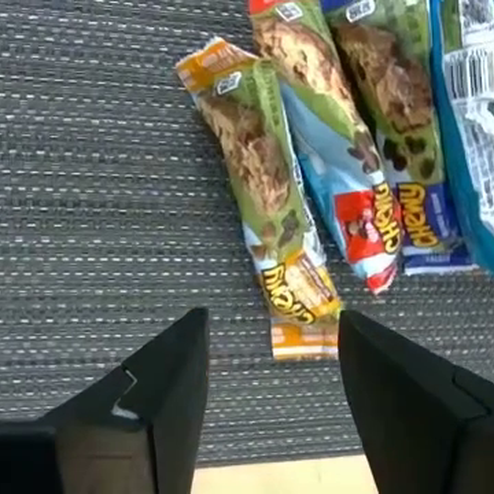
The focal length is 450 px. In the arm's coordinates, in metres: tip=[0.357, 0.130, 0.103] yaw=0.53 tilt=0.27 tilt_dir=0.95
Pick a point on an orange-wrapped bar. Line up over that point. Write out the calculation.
Orange-wrapped bar: pixel (260, 185)
Going straight down, the gripper lands at: (205, 246)
Error right in the picture: about 0.015 m
Error up in the picture: about 0.028 m
Picture right, in the arm's axes = (cos(yaw), sin(yaw)) = (cos(0.53), sin(0.53)) = (0.863, 0.506)
Picture up, in the arm's axes = (-sin(yaw), cos(yaw)) = (-0.506, 0.863)
Move = error right * picture right + error up * picture up = 0.015 * (0.863, 0.506) + 0.028 * (-0.506, 0.863) = (-0.001, 0.032) m
Goal = tip + move = (0.357, 0.130) + (-0.001, 0.032) = (0.356, 0.162) m
Length of the move = sqrt((-0.001)^2 + 0.032^2) = 0.032 m
Lined up already (within 0.02 m)? 0.032 >= 0.02, so no
